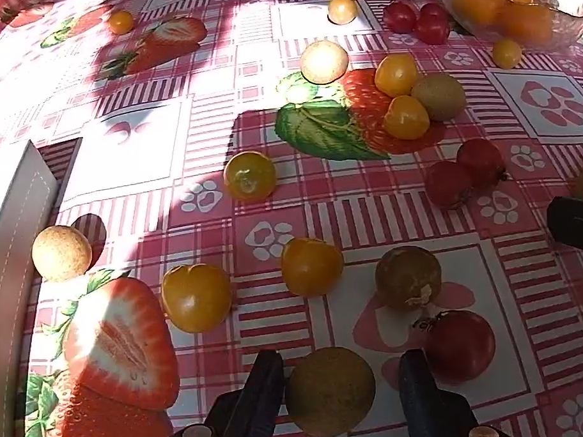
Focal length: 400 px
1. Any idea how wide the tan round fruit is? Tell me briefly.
Somewhere near 1.1 in.
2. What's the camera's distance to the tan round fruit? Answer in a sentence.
It's about 4.2 in away.
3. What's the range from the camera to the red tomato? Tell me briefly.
4.5 in or so.
